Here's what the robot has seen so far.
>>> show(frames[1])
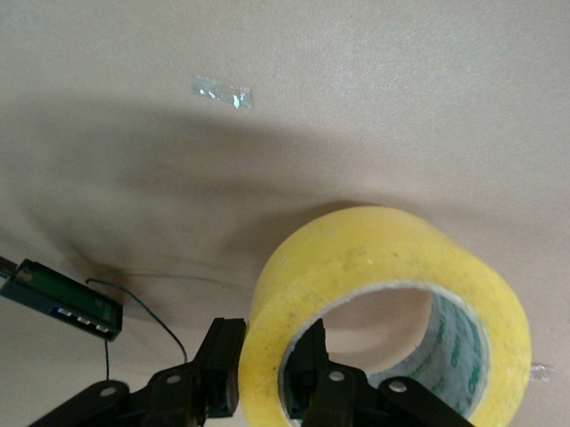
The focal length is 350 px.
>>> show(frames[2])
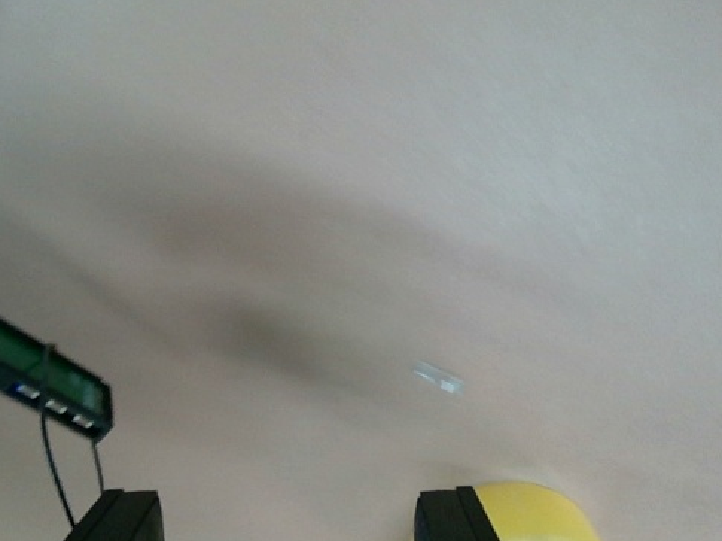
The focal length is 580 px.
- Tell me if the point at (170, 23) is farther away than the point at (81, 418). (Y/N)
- Y
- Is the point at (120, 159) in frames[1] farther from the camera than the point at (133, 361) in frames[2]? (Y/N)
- N
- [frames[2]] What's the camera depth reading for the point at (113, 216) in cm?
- 29.5 centimetres
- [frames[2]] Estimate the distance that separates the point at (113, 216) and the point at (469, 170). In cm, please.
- 18.4 centimetres
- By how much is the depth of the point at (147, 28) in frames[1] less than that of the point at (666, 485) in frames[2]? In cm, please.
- 17.1 centimetres
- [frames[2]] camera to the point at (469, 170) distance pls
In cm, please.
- 29.4 centimetres
